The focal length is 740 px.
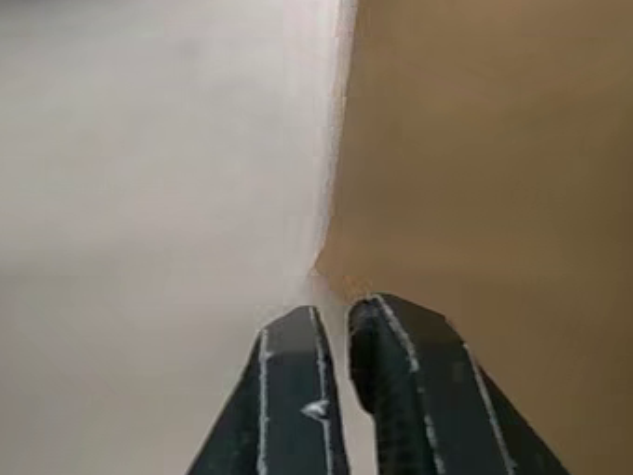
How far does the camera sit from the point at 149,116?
0.238 metres

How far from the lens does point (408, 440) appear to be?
0.070 metres

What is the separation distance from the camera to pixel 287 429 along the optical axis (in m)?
0.068

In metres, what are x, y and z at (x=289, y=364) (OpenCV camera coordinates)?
(-0.003, 0.013, 0.076)

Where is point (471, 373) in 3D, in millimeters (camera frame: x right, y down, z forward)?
(16, 14, 76)

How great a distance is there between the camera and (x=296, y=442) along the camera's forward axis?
67 mm

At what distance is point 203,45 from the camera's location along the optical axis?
25.8 cm

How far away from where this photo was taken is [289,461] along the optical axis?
0.066 m

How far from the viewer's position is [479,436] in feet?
0.224

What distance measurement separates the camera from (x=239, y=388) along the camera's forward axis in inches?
2.96

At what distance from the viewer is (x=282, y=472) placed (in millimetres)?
64

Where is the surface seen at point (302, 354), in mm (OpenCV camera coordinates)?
(-2, 13, 78)
